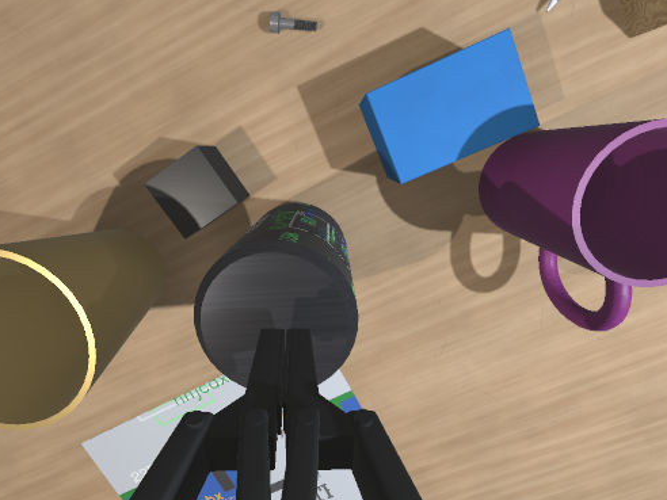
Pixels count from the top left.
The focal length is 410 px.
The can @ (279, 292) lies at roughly 155 millimeters from the camera.
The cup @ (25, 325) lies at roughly 226 millimeters from the camera.
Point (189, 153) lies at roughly 223 millimeters from the camera.
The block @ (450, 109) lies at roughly 206 millimeters from the camera.
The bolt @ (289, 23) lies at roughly 235 millimeters from the camera.
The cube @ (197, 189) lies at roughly 228 millimeters from the camera.
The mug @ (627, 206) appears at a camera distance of 226 millimeters.
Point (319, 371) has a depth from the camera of 163 millimeters.
